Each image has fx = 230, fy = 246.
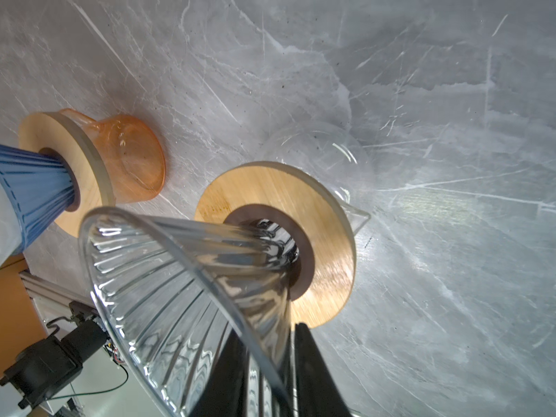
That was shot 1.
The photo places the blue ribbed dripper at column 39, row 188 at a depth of 19 cm.
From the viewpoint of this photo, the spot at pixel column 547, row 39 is 15 cm away.
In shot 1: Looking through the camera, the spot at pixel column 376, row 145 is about 21 cm away.
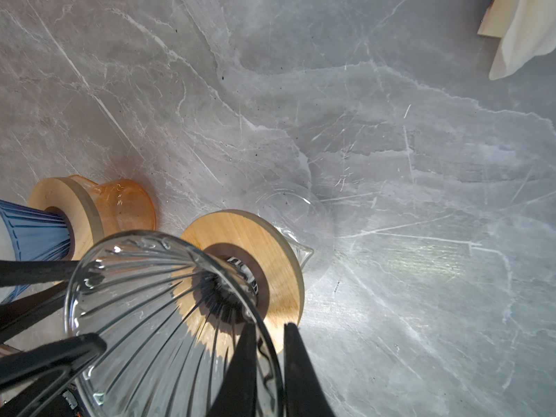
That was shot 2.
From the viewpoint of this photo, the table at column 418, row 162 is 22 cm away.
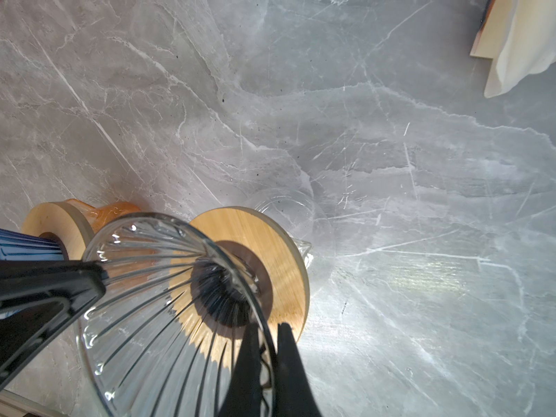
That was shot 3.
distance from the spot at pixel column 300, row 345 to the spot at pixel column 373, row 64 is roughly 29 cm
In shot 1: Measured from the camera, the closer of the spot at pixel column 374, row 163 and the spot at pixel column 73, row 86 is the spot at pixel column 374, row 163.
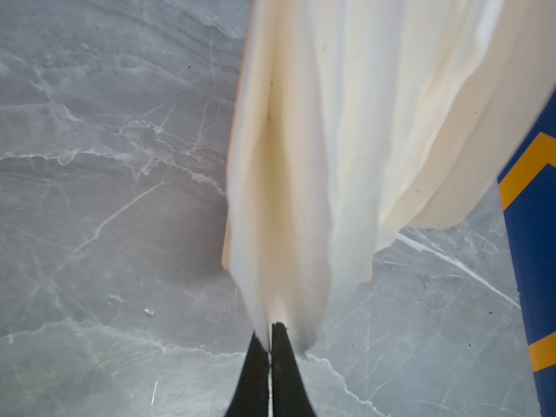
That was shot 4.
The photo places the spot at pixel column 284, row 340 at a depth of 8 cm.
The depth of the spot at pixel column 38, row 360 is 11 cm.
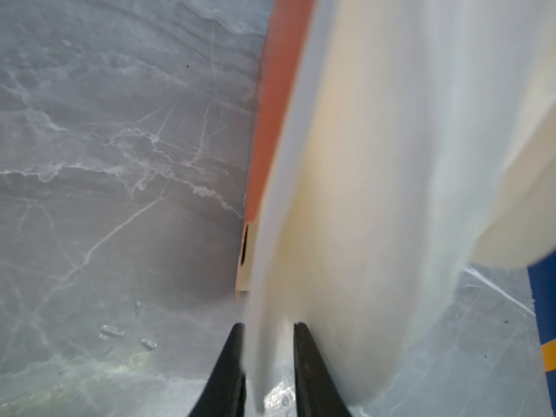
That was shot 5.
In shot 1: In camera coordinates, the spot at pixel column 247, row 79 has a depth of 23 cm.
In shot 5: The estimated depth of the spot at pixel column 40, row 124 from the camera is 10 cm.
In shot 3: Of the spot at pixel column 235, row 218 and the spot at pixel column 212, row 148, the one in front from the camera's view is the spot at pixel column 235, row 218.
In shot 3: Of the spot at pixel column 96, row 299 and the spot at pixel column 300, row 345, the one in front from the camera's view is the spot at pixel column 96, row 299.
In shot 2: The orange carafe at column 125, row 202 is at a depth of 32 cm.
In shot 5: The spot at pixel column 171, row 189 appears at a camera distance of 12 cm.
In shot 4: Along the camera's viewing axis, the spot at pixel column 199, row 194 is 13 cm out.
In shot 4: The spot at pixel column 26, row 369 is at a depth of 11 cm.
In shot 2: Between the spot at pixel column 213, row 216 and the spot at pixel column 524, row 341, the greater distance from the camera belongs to the spot at pixel column 524, row 341.
